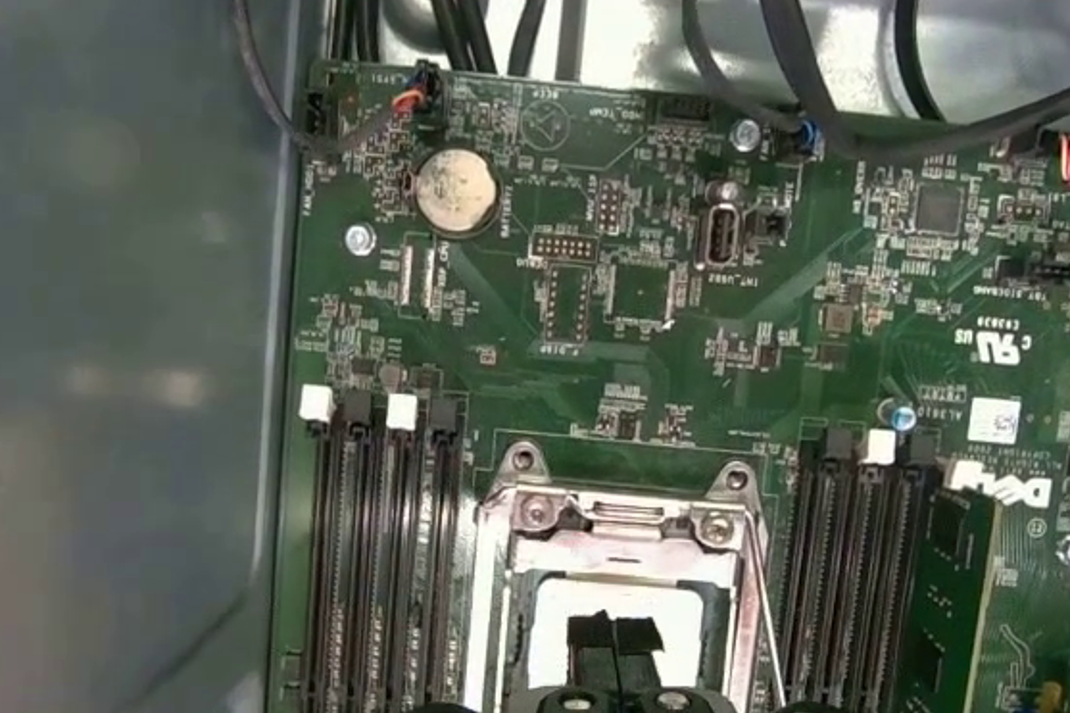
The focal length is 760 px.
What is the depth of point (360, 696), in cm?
20.3
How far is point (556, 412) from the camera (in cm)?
20.0
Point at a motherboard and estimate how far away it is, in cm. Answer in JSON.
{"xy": [640, 356], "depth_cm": 19.9}
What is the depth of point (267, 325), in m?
0.190
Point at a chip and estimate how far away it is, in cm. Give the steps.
Position in the image: (940, 202)
Opposite edges: (935, 234), (943, 184)
Apparent span = √((943 − 935)² + (234 − 184)²) = 51 px
Real span ≈ 1.3 cm
Depth = focal length × real span / apparent span = 760 × 1.3 / 51 = 19.4 cm
